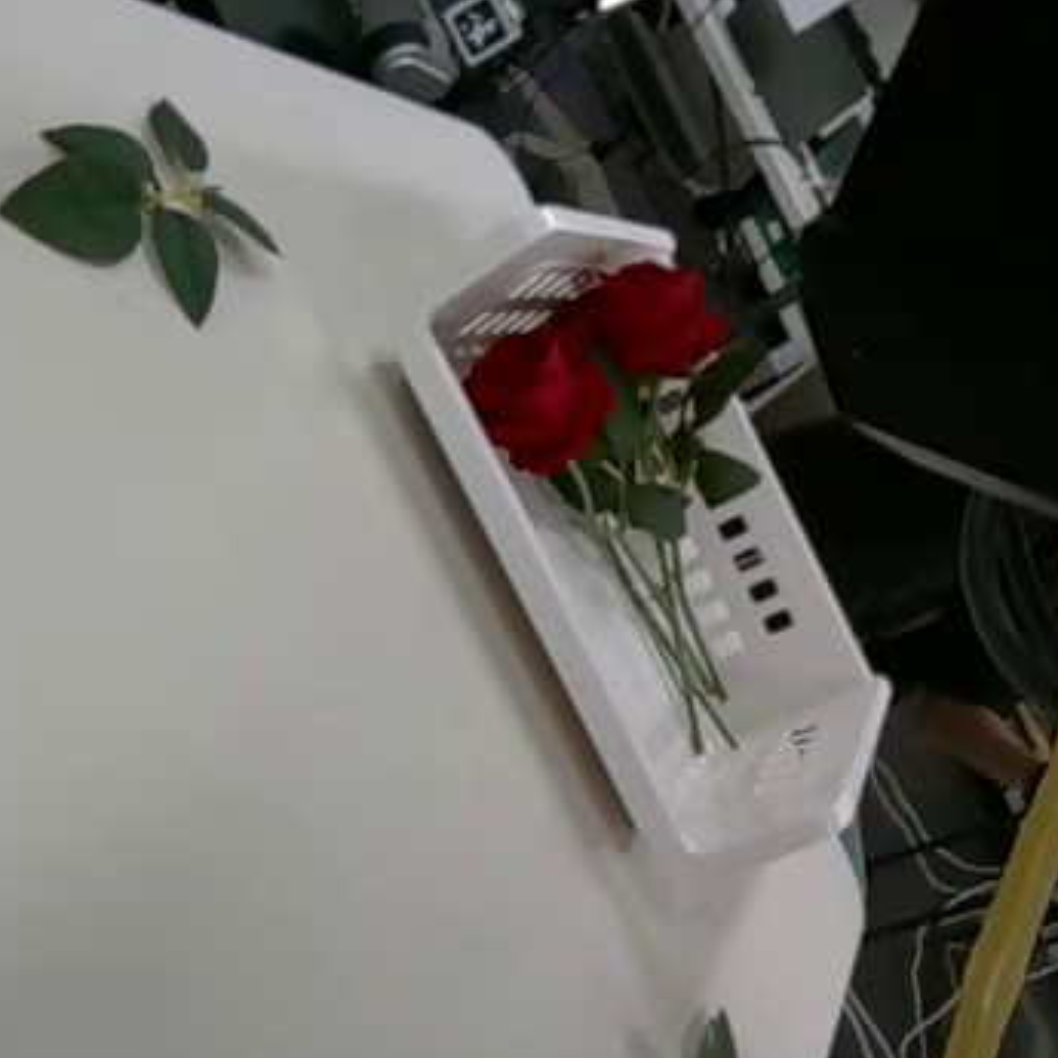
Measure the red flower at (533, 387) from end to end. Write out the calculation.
Physical size ≈ 8.2 cm
Opposite edges: (494, 344), (588, 450)
Size in the image = √((588 − 494)² + (450 − 344)²) = 142 px
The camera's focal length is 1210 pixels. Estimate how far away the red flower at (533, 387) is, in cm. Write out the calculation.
Distance from the camera = focal length × physical size ÷ size in the image = 1210 × 8.2 ÷ 142 = 69.9 cm
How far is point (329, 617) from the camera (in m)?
0.527
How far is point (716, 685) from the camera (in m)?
0.856
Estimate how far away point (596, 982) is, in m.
0.593
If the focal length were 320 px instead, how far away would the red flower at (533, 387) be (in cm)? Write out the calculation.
Distance from the camera = focal length × physical size ÷ size in the image = 320 × 8.2 ÷ 142 = 18.5 cm
